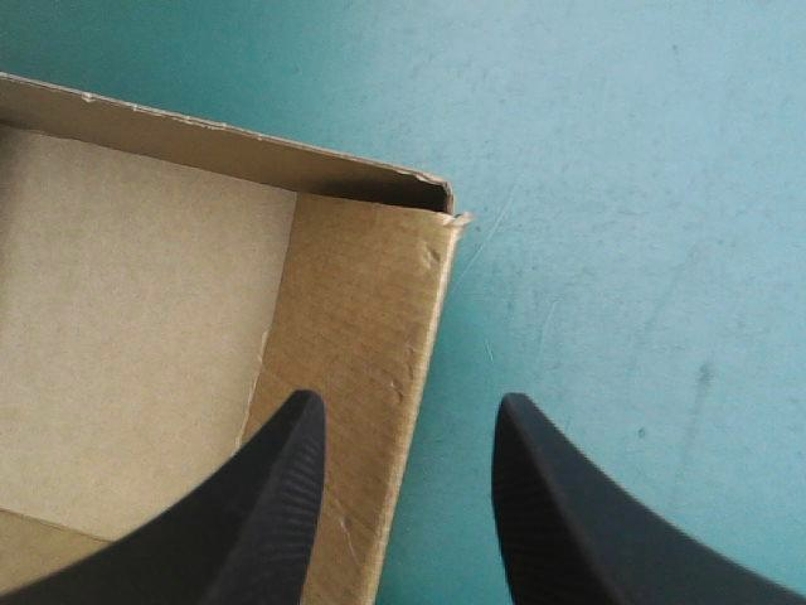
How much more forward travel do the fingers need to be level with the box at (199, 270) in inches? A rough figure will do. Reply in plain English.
Projected onto the approach axis, the distance from the fingertips to the box comes to 7in.
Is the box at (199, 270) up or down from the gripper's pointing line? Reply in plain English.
To aim directly at the box at (199, 270), the end effector must shift, in its own frame, down.
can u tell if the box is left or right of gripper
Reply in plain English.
Compared with the jaws, the box is off to the left.
